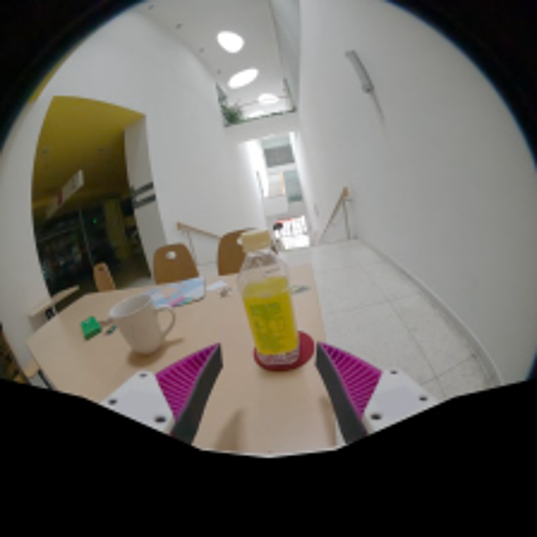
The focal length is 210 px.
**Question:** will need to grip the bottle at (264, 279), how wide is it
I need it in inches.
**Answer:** ~2.0 in

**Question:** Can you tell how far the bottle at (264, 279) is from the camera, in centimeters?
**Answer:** ~22.9 cm

